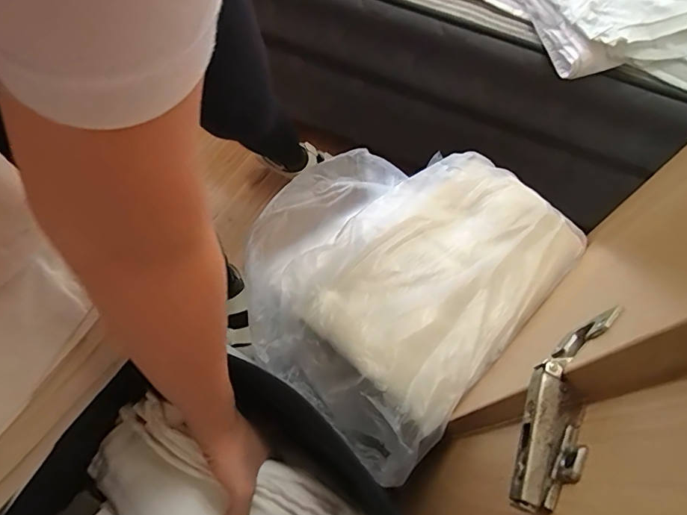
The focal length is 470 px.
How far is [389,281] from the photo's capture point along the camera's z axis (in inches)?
21.11

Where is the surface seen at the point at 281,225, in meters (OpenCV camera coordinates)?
(-0.074, -0.039, 0.558)

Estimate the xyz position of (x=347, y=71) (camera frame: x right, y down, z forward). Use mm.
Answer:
(10, -407, 1006)

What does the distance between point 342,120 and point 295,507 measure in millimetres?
850

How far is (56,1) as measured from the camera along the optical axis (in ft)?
0.440

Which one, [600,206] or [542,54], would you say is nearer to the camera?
[542,54]

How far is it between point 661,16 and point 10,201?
0.908 metres

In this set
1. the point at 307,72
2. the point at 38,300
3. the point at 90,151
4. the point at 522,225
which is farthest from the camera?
the point at 307,72

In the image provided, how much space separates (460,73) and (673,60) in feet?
1.133

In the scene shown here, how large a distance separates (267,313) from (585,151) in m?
0.727

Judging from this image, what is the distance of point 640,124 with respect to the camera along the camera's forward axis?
2.738 ft

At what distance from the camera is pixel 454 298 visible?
50.7 cm

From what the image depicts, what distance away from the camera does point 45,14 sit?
13.8 centimetres

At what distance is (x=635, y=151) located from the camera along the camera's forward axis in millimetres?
871

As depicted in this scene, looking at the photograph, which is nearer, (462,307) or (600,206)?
(462,307)

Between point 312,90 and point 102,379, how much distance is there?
854 millimetres

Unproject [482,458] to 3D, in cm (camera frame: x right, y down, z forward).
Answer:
(12.6, 18.3, 42.8)

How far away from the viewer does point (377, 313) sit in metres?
0.503

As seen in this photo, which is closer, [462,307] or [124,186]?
[124,186]

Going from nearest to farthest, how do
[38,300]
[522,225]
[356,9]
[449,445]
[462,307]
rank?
[38,300] < [449,445] < [462,307] < [522,225] < [356,9]

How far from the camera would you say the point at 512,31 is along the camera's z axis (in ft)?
2.657

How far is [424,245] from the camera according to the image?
1.838 feet

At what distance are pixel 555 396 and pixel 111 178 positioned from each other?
24.3cm
